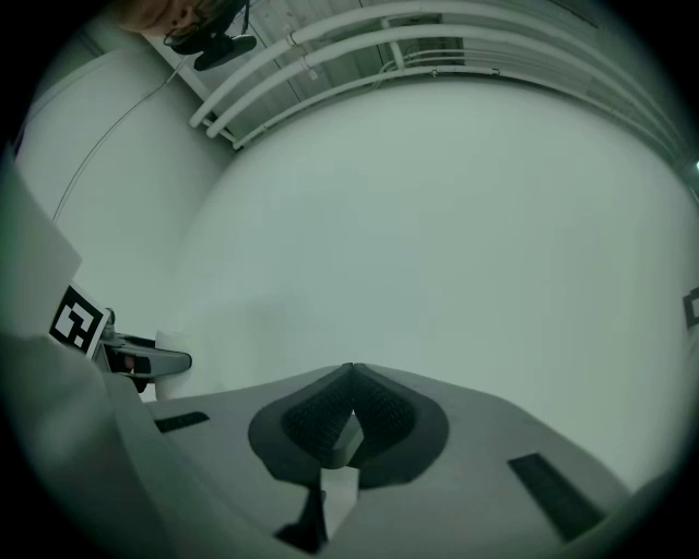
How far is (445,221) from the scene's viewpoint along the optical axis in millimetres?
222

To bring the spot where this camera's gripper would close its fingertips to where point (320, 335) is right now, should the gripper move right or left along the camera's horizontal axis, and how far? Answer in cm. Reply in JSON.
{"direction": "left", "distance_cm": 3.5}

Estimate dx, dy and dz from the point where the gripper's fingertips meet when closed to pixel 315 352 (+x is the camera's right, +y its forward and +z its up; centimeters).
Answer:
(-4.3, 11.1, -4.9)

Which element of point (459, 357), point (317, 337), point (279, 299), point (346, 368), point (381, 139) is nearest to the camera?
point (346, 368)

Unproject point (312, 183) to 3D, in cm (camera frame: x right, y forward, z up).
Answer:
(-9.7, 38.5, 24.6)

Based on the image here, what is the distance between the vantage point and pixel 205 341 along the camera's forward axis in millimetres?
323

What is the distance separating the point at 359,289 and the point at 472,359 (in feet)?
0.54

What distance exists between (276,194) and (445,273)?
19.05 inches

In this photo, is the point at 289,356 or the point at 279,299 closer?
the point at 289,356

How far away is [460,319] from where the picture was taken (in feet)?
0.56

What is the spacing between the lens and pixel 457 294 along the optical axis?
0.598ft

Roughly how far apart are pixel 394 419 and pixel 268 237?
0.41 m

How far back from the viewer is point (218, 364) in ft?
0.92

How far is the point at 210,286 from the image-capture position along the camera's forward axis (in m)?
0.40

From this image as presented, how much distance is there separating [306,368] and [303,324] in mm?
64

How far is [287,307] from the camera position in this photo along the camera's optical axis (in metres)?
0.26

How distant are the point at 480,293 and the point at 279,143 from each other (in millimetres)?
1098

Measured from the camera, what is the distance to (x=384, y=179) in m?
0.30

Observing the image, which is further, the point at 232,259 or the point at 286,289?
the point at 232,259

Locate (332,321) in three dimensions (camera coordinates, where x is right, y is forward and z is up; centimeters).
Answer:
(-2.5, 22.6, -5.9)

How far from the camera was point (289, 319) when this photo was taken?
0.25 metres

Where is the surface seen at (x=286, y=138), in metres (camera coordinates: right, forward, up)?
(-0.355, 0.718, 0.787)

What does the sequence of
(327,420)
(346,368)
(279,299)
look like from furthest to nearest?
(279,299) > (346,368) > (327,420)

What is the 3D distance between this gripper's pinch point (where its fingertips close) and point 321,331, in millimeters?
126

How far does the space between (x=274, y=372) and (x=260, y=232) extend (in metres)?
0.33

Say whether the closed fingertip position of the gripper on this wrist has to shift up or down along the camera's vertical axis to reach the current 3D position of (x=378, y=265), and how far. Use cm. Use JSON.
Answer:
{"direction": "up", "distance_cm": 7.2}

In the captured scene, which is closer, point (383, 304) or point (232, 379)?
point (383, 304)
